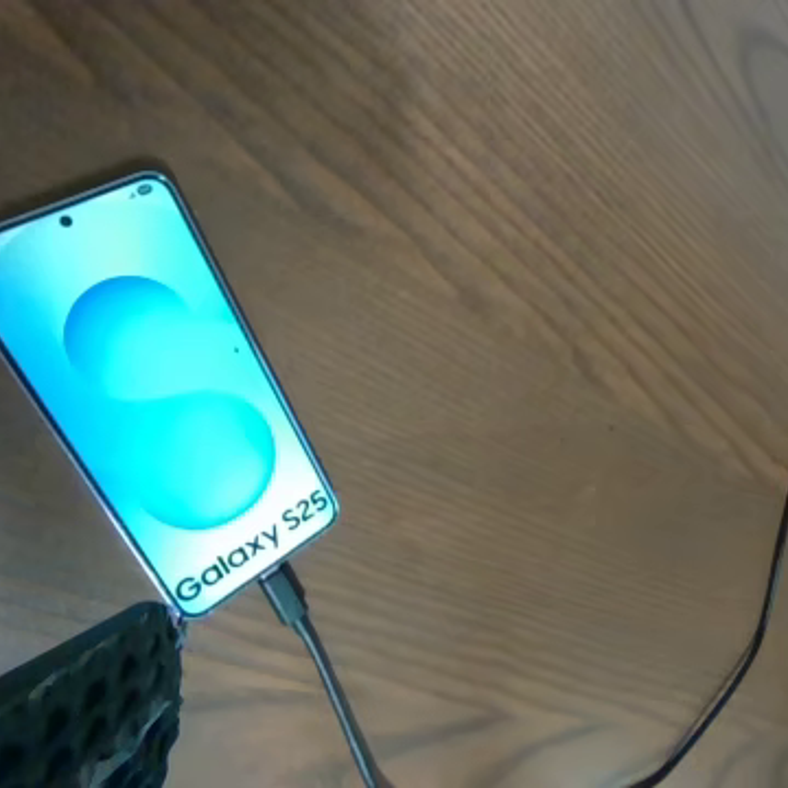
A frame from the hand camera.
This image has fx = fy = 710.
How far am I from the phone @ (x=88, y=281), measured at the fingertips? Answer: Something like 0.194m.
